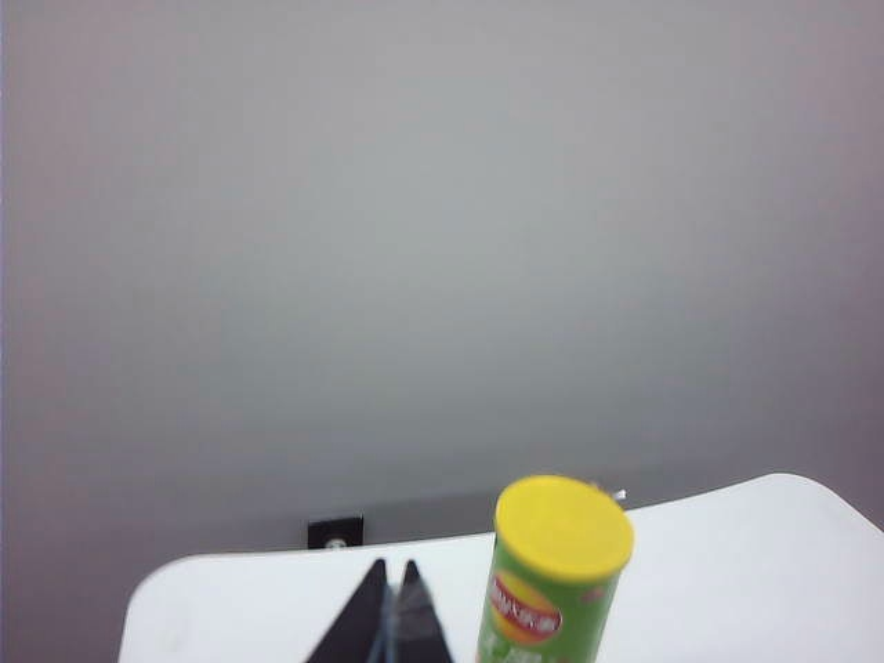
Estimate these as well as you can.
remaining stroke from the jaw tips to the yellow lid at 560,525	17 centimeters.
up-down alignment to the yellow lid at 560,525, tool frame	16 centimeters down.
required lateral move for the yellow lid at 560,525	Right.
